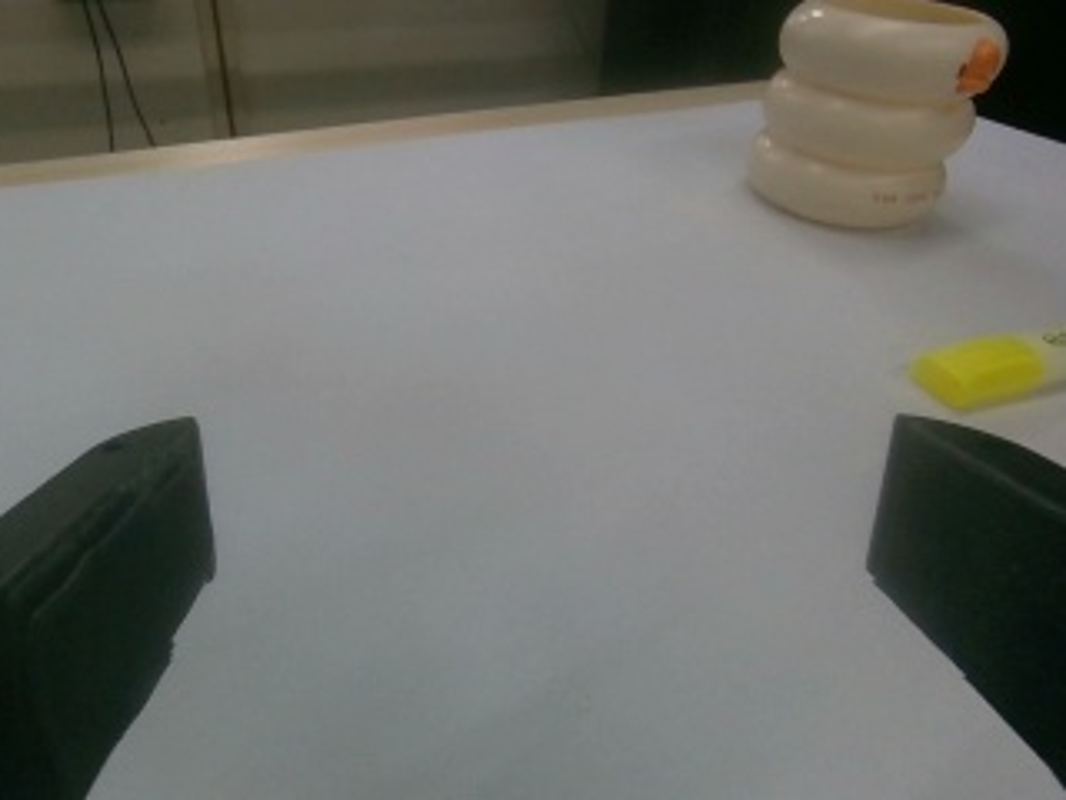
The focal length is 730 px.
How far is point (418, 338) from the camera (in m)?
0.278
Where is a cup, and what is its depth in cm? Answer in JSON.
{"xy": [871, 108], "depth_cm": 34.3}
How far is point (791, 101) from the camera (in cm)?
36.4
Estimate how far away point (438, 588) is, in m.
0.190
